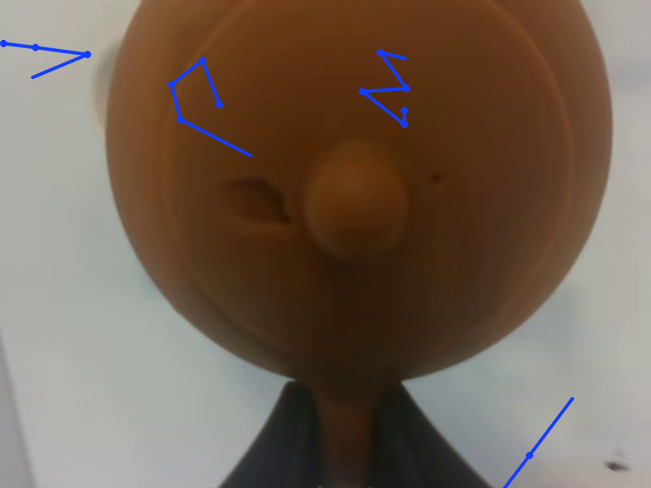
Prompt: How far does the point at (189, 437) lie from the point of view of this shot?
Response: 31.8 cm

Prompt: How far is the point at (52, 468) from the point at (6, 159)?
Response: 18.0 cm

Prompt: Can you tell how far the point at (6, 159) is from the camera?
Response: 32.1 cm

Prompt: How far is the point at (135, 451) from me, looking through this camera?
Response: 33.1 cm

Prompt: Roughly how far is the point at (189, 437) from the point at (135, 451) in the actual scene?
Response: 3.6 cm

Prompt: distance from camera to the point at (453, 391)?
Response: 27.6 cm

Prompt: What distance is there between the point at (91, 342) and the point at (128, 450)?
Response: 6.1 cm

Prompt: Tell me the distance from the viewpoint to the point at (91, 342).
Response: 33.0 cm

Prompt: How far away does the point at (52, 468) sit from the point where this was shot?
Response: 36.5 cm

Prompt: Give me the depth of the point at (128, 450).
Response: 33.3 cm

